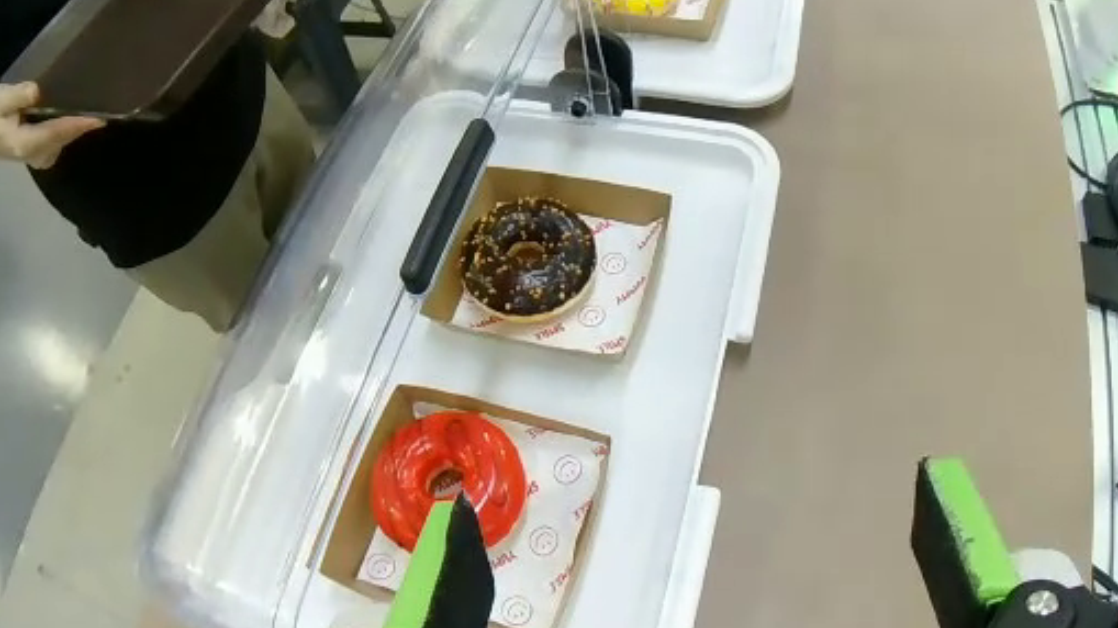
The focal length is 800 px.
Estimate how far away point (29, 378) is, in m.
1.53
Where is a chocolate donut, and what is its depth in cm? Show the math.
Position in the image: (528, 253)
Endpoints: (462, 259), (596, 259)
Size in pixels = 596 - 462 = 134 px
Real size: about 9.1 cm
Depth = focal length * real size / size in pixels = 800 * 9.1 / 134 = 54.3 cm
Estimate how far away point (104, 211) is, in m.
0.73
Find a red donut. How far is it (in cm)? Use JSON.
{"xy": [449, 451], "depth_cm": 45.1}
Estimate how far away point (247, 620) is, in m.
0.28
